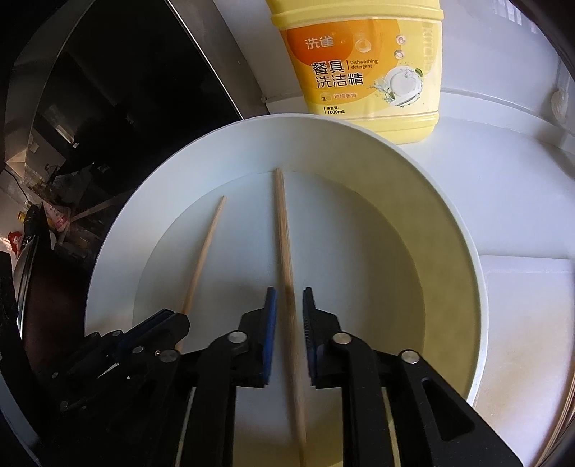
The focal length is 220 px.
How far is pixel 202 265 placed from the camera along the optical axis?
0.585ft

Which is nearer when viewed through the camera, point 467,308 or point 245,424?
point 467,308

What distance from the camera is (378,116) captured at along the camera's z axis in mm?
164

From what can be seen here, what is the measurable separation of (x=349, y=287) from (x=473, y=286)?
80mm

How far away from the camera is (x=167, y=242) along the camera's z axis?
8.09 inches

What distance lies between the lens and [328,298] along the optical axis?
0.138 metres

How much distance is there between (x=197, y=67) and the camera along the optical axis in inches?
5.40

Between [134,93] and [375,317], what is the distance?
30.4 centimetres

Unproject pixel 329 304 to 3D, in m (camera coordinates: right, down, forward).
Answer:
(0.026, 0.038, 0.136)

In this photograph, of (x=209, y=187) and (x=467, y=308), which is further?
(x=209, y=187)

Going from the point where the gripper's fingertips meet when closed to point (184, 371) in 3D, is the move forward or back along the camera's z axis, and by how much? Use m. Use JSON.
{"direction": "back", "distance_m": 0.063}

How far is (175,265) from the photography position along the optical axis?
0.189m

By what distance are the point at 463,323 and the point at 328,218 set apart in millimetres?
115

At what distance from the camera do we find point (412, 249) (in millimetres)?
126

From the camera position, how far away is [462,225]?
0.074 metres

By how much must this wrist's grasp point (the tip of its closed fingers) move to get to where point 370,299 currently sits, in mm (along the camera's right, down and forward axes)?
(50, -2, 0)

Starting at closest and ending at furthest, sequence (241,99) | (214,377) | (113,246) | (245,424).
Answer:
(214,377)
(245,424)
(113,246)
(241,99)

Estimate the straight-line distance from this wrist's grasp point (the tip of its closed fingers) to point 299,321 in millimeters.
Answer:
16

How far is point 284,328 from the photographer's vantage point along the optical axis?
0.453ft

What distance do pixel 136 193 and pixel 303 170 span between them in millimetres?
161

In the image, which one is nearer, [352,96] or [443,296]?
[443,296]

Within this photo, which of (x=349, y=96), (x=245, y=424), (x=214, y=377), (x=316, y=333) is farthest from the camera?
(x=349, y=96)

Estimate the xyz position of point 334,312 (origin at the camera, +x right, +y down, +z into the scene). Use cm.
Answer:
(2.8, 4.3, 13.3)

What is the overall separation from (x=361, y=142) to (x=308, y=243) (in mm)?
78

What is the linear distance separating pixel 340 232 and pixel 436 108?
163 millimetres

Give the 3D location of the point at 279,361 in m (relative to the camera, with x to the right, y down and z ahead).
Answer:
(-0.006, 0.076, 0.130)

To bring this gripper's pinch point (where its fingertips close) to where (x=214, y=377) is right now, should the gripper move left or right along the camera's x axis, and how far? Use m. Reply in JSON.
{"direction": "left", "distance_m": 0.025}
